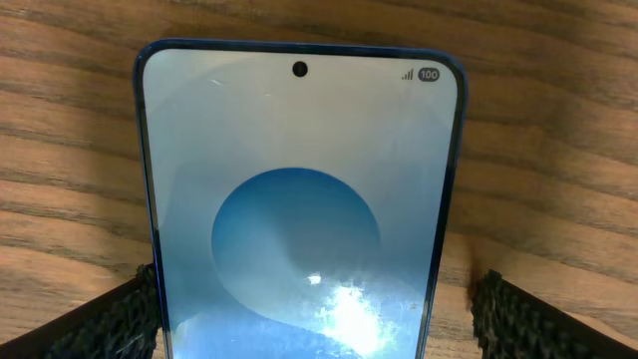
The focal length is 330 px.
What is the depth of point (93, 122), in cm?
8.1
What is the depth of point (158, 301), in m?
0.08
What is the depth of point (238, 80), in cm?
7.0
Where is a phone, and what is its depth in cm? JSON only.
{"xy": [300, 134], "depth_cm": 7.3}
